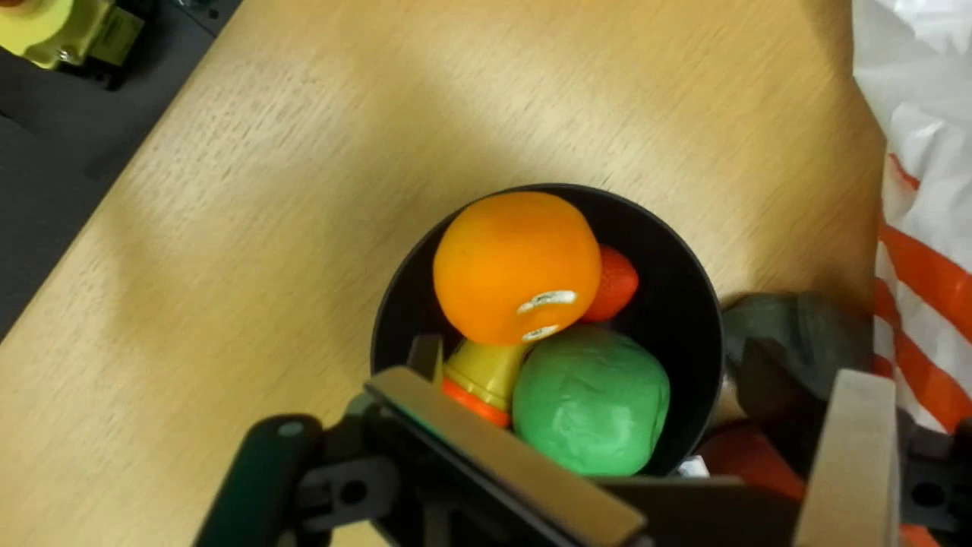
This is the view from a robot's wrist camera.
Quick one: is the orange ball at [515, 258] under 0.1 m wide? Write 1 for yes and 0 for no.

1

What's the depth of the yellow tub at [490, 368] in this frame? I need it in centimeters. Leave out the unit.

28.9

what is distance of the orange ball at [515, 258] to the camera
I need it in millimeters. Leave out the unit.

221

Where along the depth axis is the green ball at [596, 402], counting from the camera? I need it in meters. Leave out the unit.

0.261

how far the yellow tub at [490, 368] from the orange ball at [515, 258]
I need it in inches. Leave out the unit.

3.4

